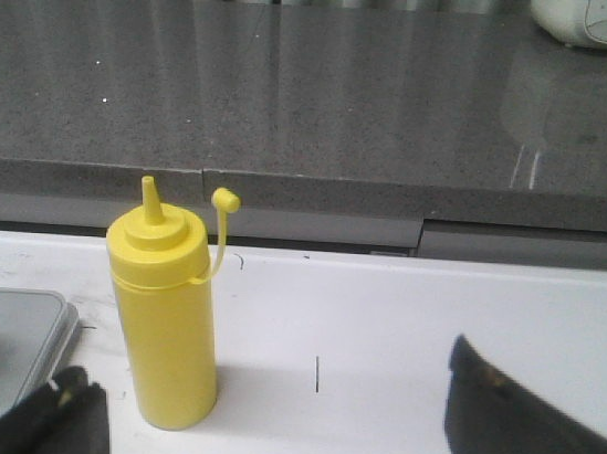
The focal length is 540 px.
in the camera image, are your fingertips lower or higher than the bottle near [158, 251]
lower
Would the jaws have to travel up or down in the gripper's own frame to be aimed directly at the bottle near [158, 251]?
down
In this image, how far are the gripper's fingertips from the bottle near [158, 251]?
0.210 metres
